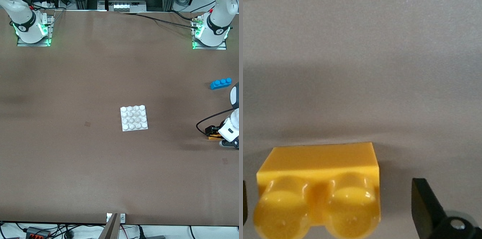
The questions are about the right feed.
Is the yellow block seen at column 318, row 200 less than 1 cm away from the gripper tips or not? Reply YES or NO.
NO.
